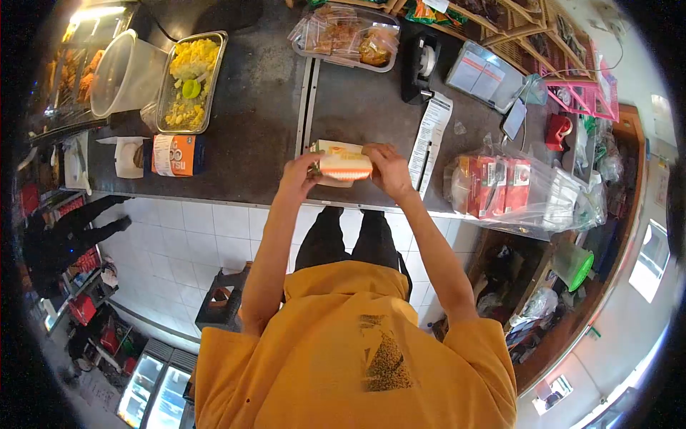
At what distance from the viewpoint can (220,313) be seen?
1.018 metres

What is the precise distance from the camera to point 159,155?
427mm

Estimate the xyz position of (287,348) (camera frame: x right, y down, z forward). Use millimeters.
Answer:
(-84, 184, 251)

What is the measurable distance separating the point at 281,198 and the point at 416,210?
0.912 ft

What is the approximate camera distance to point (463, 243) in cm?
188.2

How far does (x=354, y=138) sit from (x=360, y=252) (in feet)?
1.216

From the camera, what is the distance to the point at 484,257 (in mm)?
1653

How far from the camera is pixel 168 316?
4.755 feet

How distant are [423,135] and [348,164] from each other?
27.1 centimetres

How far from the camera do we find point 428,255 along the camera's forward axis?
0.437 meters

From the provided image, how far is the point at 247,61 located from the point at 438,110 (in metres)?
0.555

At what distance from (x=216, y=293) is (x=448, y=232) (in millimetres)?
1871

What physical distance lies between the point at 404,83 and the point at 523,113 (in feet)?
1.600

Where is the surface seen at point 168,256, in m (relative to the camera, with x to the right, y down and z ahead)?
(-1.609, 0.388, 1.445)

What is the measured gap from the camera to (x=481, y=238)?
5.580 feet

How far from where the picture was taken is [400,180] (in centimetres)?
46.4

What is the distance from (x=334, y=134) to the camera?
559 millimetres

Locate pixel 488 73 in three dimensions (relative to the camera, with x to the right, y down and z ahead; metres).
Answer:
(0.407, -0.408, 0.452)
